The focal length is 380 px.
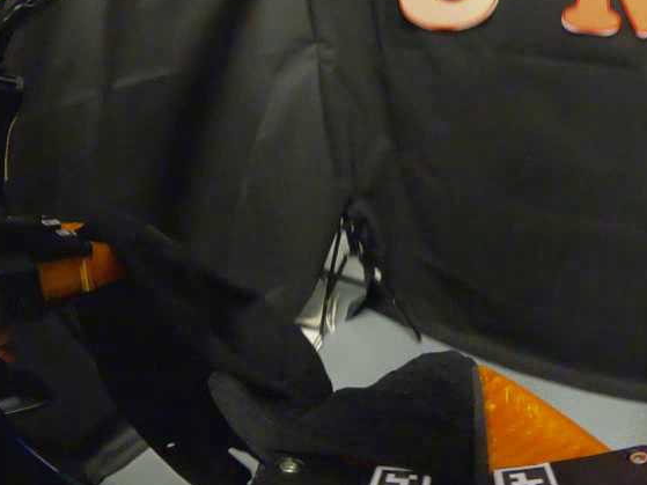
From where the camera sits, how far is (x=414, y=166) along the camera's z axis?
3.074ft

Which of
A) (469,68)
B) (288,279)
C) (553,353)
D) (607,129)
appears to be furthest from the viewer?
(288,279)

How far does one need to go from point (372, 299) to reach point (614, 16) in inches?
44.65

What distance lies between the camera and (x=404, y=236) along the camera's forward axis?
3.570 ft

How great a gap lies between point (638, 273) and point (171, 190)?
117.2cm

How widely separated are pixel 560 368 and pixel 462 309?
39.0cm

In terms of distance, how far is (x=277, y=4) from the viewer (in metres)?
0.813

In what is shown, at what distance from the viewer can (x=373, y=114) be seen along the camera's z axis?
95.0 cm

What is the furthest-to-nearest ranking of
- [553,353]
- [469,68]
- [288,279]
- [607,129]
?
[288,279], [553,353], [469,68], [607,129]

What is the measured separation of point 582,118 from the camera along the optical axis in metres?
0.572

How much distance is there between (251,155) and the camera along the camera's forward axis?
0.977 m

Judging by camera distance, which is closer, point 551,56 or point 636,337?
point 551,56

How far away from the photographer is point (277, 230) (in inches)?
43.64

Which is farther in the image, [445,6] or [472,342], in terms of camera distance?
[472,342]

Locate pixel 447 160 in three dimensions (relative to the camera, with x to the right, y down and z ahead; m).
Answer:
(0.301, -0.231, 0.856)

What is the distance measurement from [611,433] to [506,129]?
1015 millimetres

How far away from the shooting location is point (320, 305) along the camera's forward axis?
3.988ft

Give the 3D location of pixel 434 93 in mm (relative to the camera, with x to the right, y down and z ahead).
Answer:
(249, -405, 788)

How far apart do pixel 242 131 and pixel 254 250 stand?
1.266 ft

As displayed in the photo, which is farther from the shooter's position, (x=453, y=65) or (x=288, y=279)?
(x=288, y=279)

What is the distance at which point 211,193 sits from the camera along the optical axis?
3.192 ft

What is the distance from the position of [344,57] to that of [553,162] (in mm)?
642

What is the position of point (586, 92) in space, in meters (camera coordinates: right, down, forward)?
(0.503, -0.339, 0.538)
